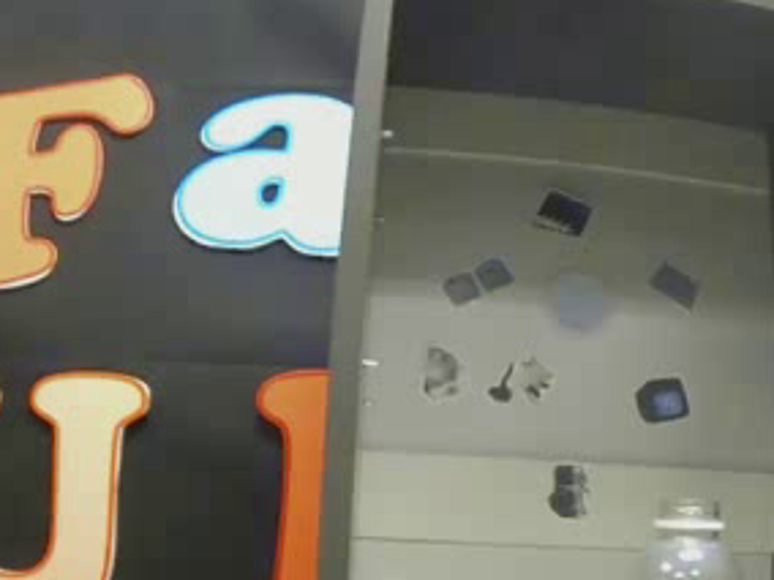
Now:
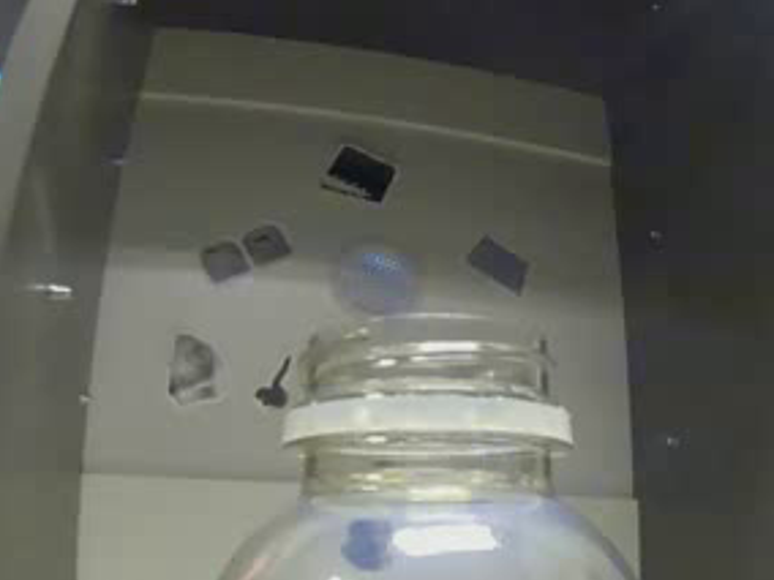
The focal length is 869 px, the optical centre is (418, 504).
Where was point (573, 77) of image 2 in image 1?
[739, 118]
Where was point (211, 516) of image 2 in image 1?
[456, 482]
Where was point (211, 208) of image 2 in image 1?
[449, 245]
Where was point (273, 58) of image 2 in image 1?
[491, 112]
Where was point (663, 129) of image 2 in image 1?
out of view
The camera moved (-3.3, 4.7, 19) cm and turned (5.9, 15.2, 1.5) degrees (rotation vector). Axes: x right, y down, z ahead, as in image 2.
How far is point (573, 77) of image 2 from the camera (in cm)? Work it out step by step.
Same point in image 1: (739, 118)
Lens distortion: too large to triangulate
Depth by eye ≈ 61.3 cm
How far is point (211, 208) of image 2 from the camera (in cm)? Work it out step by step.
Same point in image 1: (449, 245)
Lens distortion: too large to triangulate
Depth by eye ≈ 53.8 cm
